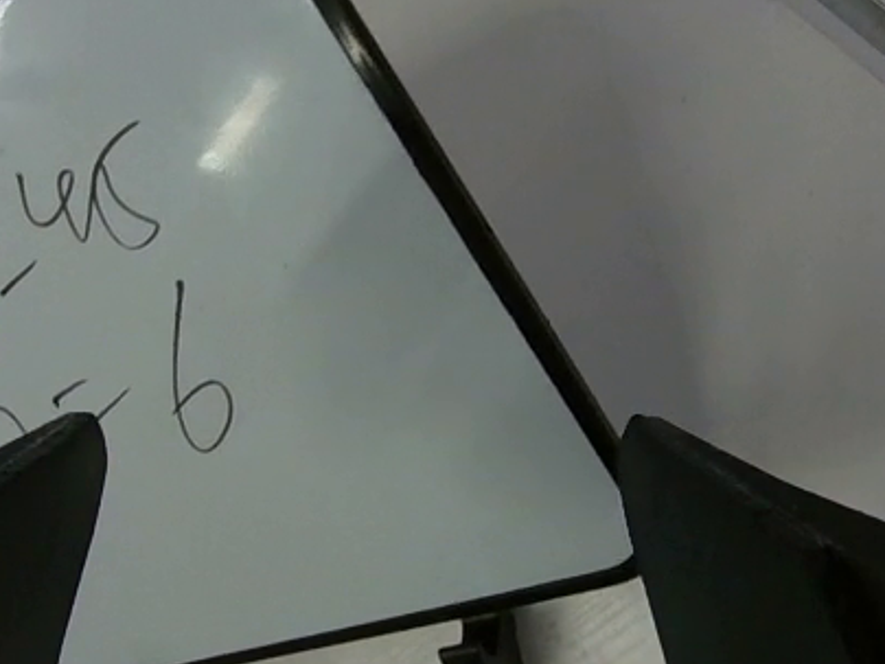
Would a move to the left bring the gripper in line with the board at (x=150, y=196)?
Yes
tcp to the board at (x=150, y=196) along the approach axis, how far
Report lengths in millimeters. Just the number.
76
